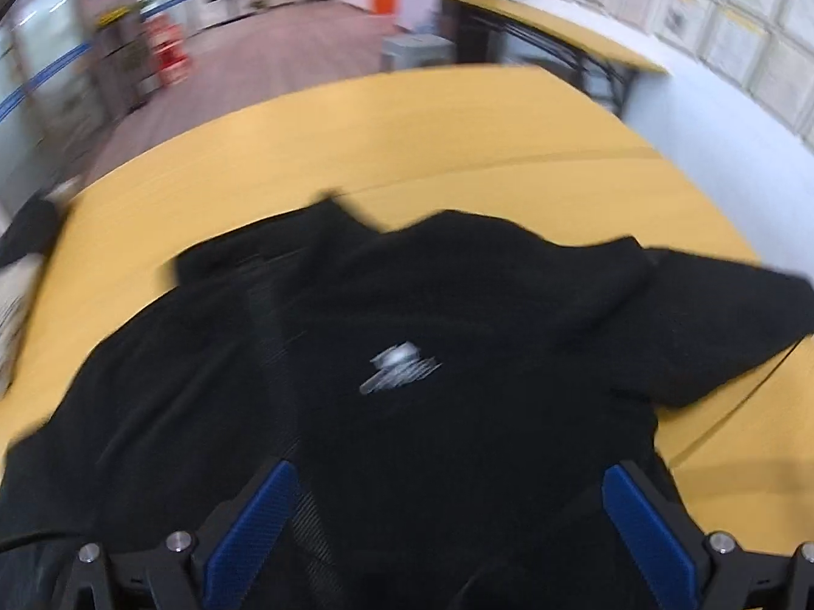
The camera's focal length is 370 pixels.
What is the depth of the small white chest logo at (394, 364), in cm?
27.8
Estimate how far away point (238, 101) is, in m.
1.80
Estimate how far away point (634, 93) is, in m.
1.18
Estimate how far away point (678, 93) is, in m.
0.99
